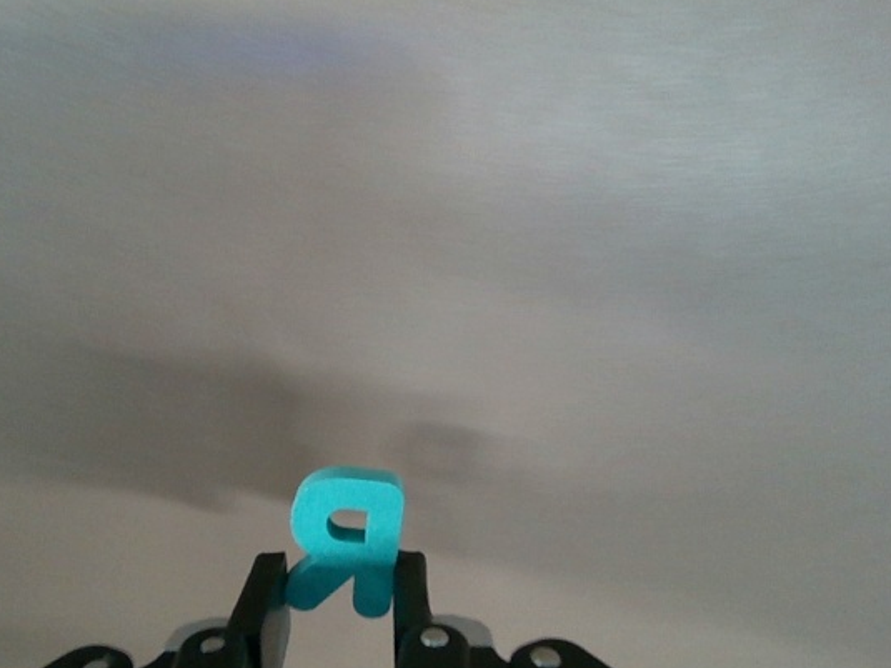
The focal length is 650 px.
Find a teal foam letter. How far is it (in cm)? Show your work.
Pixel: (338, 553)
Edge pixels: (293, 534), (399, 546)
Span in the image = sqrt((399 - 293)**2 + (546 - 534)**2) = 107 px
True span ~ 2.2 cm
Depth = focal length * true span / span in the image = 650 * 2.2 / 107 = 13.4 cm
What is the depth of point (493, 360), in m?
0.182
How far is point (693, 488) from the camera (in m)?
0.199
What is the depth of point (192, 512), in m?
0.200
